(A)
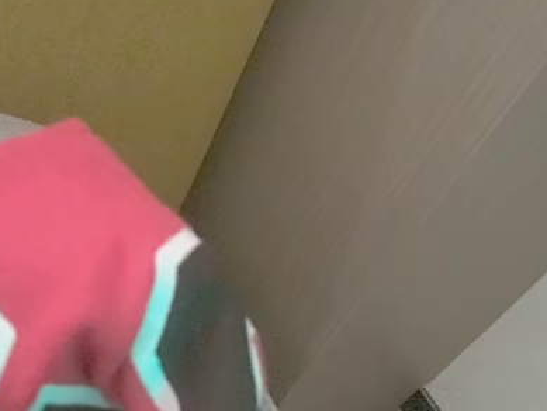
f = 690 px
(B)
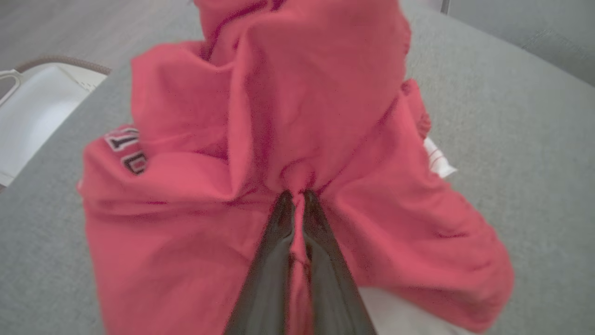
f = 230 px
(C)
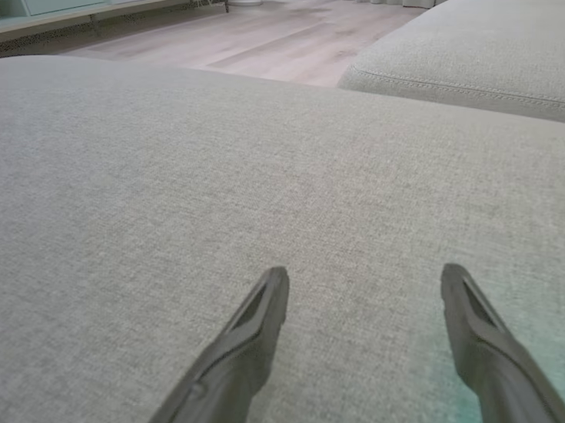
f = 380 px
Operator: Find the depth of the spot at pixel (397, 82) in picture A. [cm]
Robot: 48
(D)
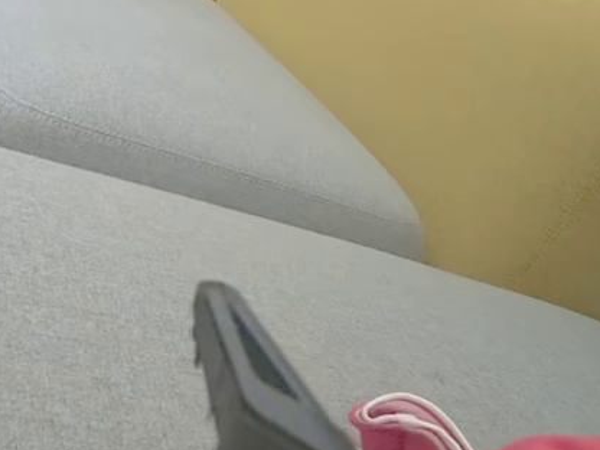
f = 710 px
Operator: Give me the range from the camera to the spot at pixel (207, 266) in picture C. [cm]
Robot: 14
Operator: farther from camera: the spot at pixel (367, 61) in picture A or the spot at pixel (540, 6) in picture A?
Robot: spot at pixel (367, 61) in picture A
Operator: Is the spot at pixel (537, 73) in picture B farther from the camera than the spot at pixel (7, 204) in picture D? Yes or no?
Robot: No
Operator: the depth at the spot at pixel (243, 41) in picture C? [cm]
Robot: 224
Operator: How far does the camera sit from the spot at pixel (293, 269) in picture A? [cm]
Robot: 58
